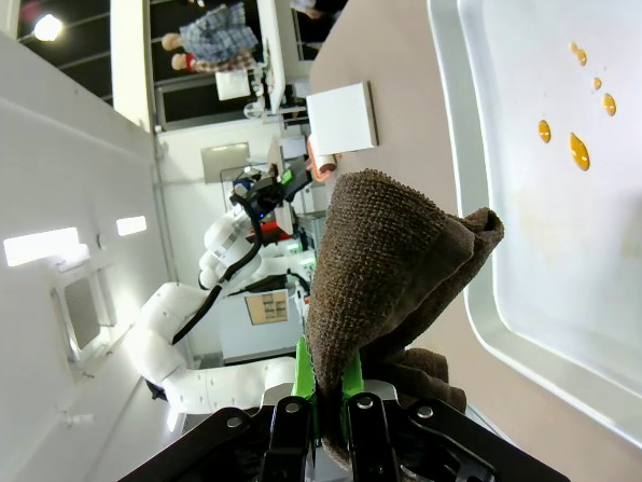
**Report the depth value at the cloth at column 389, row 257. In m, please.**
Its depth is about 0.116m.

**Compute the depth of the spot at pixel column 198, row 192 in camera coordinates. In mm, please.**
I'd estimate 5726mm.

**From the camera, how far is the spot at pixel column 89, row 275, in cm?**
The spot at pixel column 89, row 275 sits about 298.5cm away.

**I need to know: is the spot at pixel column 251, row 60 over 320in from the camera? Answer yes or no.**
No.

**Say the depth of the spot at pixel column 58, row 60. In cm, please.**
441.5cm from the camera.

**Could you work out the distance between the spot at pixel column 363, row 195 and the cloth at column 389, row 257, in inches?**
Looks like 0.8in.

